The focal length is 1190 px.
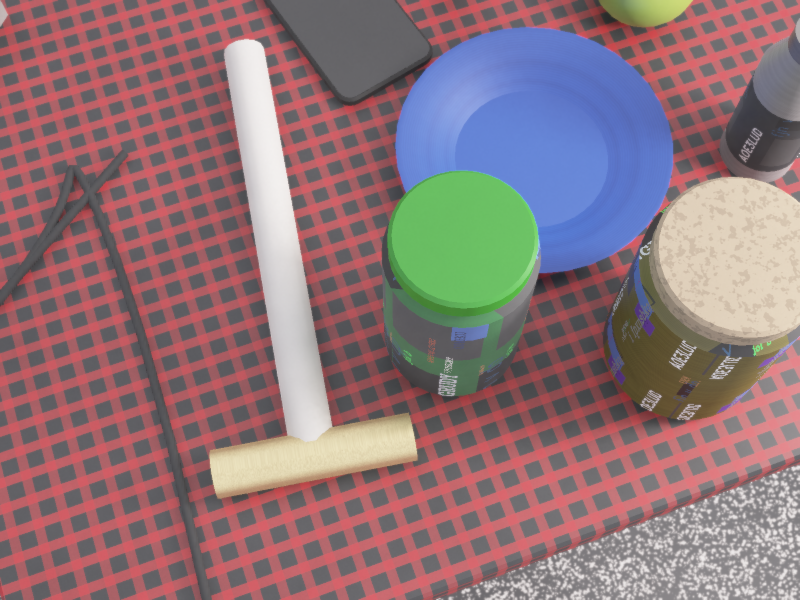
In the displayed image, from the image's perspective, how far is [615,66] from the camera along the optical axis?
0.736m

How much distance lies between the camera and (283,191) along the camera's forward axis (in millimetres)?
701

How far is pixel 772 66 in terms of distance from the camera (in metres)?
0.644

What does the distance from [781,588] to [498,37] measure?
0.937 meters

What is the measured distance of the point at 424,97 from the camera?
730 millimetres

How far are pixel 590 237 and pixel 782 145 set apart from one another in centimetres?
12.0

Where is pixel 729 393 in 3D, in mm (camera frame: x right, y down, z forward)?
(173, 49, 624)

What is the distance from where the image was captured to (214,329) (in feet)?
2.274

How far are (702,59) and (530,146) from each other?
0.130m

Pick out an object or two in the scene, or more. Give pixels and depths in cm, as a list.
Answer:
- jar (707, 299): 55.4 cm

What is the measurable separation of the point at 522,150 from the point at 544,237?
0.061 metres

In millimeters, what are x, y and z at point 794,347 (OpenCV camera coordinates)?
(228, 27, 689)

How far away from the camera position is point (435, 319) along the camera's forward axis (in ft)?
1.860

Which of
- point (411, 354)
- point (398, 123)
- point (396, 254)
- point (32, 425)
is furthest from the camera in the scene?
point (398, 123)

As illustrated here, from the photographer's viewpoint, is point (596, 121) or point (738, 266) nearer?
point (738, 266)

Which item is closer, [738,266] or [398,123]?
[738,266]

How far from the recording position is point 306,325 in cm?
67.0

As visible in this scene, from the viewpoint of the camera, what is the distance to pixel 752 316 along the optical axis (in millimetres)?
550
